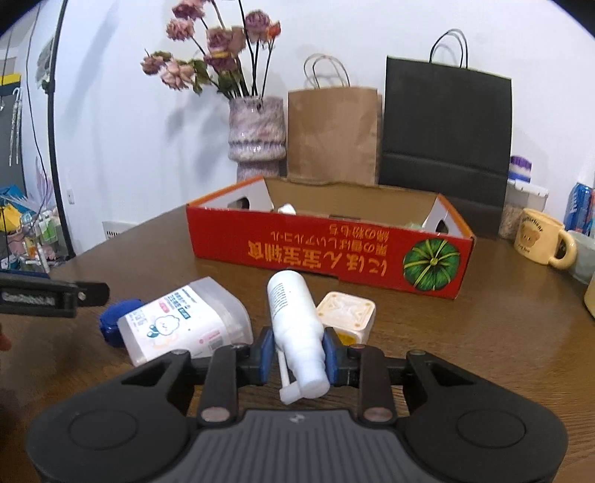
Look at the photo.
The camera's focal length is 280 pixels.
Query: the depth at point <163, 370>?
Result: 3.1 inches
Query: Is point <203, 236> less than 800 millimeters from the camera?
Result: yes
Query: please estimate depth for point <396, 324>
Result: 9.1 inches
